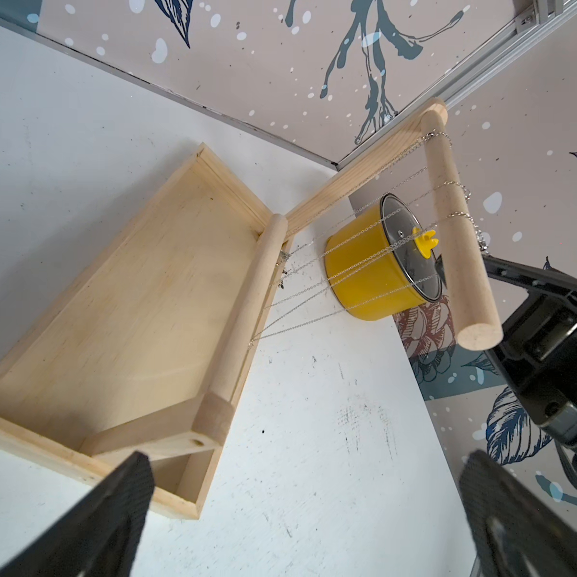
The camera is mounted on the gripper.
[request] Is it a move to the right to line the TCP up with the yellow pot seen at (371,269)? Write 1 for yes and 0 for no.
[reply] 1
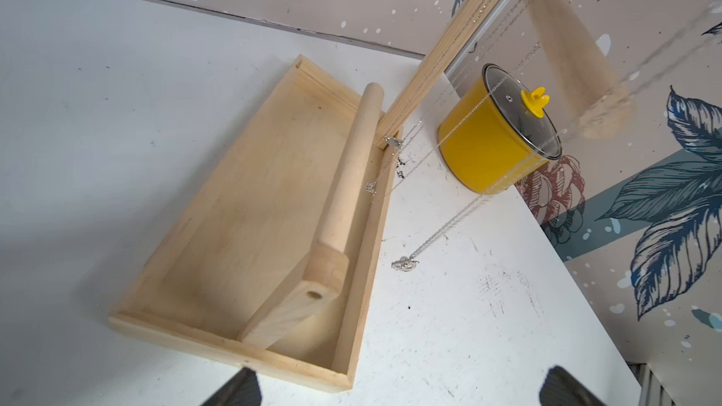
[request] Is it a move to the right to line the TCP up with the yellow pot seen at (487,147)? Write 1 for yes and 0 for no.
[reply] 1
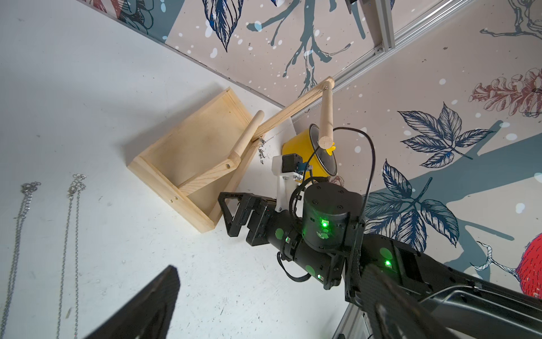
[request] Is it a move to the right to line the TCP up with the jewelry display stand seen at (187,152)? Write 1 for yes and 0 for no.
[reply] 0
